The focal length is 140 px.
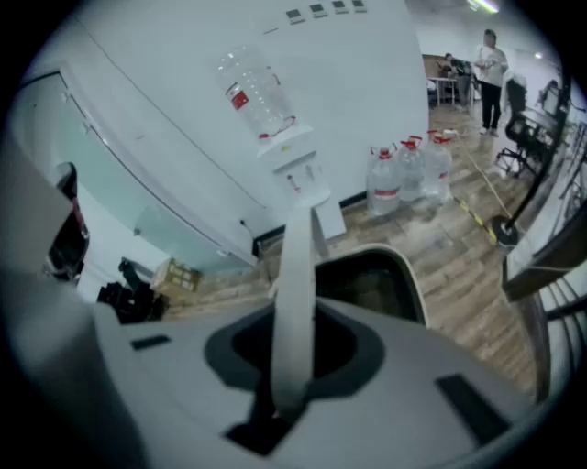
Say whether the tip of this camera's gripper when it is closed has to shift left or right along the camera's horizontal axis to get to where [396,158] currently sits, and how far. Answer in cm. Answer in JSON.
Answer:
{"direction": "right", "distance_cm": 67.4}

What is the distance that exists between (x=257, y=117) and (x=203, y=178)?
600 mm

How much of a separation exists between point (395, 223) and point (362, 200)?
1.221 feet

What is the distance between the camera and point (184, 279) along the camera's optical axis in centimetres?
147.3

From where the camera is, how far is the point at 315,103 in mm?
628

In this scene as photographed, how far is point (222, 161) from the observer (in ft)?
2.649

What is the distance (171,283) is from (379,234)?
224.7cm

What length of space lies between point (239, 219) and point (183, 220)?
48.5 centimetres

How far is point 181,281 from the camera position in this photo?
1.416 m

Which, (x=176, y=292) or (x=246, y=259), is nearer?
(x=246, y=259)

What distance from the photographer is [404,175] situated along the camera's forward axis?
803 millimetres

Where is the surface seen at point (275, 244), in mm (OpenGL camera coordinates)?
(-196, -118, -1346)

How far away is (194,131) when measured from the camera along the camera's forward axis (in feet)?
2.051

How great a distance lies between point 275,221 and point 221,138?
0.783m

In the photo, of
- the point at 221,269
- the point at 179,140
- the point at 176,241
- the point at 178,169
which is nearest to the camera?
the point at 179,140

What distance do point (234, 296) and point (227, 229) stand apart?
649 mm

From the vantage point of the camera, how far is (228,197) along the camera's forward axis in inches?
40.10

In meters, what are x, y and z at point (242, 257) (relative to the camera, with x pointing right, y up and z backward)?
(-0.465, -0.226, -1.162)

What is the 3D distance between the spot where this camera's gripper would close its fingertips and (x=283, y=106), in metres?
0.932

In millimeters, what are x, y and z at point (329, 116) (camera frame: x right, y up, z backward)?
(208, 703, -685)

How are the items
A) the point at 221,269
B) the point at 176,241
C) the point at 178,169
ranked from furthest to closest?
1. the point at 221,269
2. the point at 176,241
3. the point at 178,169

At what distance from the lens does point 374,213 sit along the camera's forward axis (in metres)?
1.051

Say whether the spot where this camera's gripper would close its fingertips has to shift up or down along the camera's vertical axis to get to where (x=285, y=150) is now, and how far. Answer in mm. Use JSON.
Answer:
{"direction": "up", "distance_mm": 424}

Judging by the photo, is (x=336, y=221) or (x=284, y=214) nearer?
(x=336, y=221)

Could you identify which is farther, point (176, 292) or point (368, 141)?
point (176, 292)

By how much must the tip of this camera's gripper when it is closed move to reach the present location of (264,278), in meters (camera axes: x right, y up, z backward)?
(-0.265, -0.352, -1.064)

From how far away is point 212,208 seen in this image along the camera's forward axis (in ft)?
3.362
